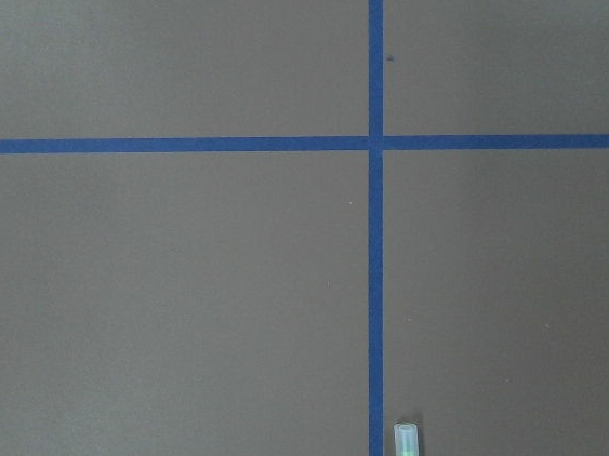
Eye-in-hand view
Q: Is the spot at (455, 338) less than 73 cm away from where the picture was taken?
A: Yes.
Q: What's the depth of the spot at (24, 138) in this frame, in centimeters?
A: 36.8
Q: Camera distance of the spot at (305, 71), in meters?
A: 0.364
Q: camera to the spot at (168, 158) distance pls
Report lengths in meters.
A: 0.366
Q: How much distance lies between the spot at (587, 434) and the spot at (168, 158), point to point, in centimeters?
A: 36.1
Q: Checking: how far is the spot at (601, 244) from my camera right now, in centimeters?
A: 35.9
